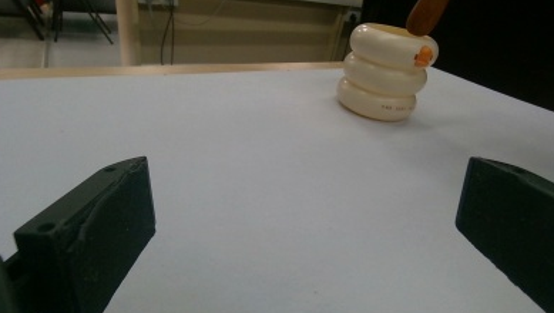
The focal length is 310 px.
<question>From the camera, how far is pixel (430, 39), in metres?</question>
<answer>0.36 metres</answer>
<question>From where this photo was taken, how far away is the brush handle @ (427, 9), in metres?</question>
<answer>0.35 metres</answer>
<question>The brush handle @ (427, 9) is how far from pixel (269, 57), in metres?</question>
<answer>1.56 metres</answer>
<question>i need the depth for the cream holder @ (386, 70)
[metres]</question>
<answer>0.36 metres</answer>
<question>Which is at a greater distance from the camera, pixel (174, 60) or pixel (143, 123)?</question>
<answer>pixel (174, 60)</answer>
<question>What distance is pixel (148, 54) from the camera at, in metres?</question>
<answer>1.48 metres</answer>
